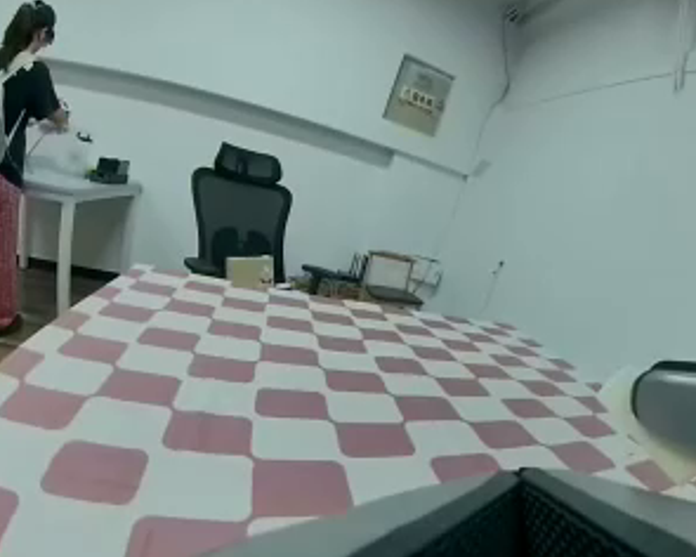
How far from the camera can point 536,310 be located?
1829mm

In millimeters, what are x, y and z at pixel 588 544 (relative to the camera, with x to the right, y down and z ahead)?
(51, 66, 59)

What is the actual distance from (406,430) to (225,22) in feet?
9.646

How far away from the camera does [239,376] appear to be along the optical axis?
478 mm

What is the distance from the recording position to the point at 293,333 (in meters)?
0.656

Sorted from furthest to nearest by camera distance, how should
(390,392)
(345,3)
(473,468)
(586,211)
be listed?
(345,3) → (586,211) → (390,392) → (473,468)

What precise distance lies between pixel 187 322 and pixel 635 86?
7.155 ft

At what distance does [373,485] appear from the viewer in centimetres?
31.5

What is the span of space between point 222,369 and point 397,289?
2356 mm

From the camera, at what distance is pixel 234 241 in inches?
71.39

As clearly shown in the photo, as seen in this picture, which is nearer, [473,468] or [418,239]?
[473,468]

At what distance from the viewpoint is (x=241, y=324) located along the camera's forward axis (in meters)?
0.645

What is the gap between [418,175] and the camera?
286.5cm

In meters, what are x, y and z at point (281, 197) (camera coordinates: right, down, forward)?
(-0.354, -0.420, 1.982)

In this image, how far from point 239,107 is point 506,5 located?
2.319 metres

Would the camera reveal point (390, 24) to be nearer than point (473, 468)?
No

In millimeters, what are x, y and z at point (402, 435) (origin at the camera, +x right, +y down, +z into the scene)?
(53, 182, 399)

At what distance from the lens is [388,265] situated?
2754 millimetres

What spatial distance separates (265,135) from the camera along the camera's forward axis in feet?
8.848

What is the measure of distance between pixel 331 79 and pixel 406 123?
2.140 feet

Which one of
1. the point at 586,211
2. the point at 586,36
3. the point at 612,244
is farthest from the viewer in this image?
the point at 586,36

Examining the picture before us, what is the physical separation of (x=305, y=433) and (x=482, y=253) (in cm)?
234.9
